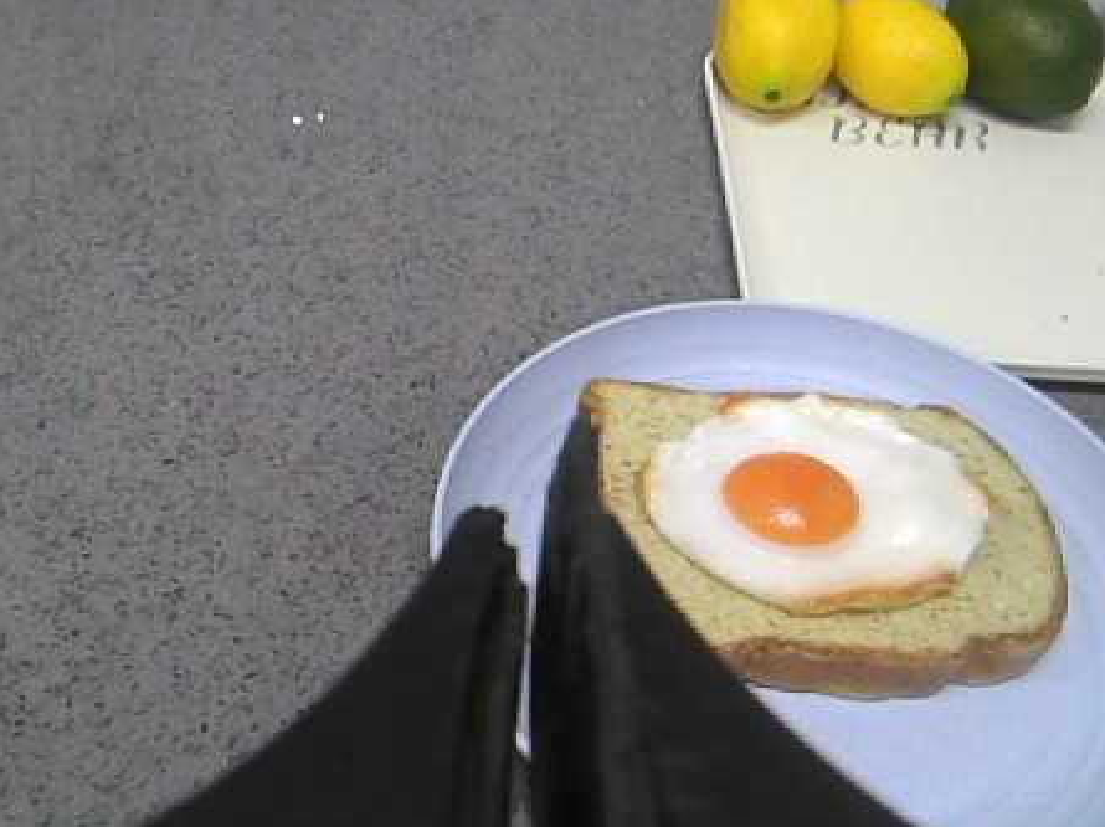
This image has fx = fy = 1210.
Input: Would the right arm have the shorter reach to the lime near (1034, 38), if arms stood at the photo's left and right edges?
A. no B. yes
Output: B.
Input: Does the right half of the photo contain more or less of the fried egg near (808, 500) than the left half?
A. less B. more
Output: B.
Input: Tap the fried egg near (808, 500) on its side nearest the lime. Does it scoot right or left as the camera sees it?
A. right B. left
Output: B.
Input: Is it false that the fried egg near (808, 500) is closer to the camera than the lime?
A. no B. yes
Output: A.
